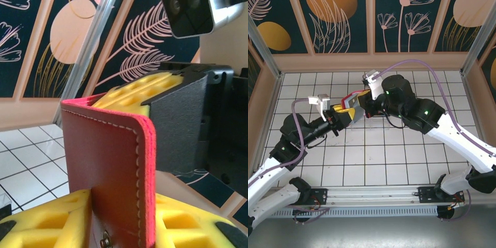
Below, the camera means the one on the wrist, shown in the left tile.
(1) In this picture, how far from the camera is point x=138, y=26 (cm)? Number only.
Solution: 78.2
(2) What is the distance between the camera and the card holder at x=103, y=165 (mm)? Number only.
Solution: 79
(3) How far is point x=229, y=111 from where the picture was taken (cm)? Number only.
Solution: 12.3
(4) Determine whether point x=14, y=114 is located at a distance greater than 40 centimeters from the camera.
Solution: Yes.
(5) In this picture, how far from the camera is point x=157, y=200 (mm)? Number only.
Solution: 82
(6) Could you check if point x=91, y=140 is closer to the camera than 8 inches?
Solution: Yes.
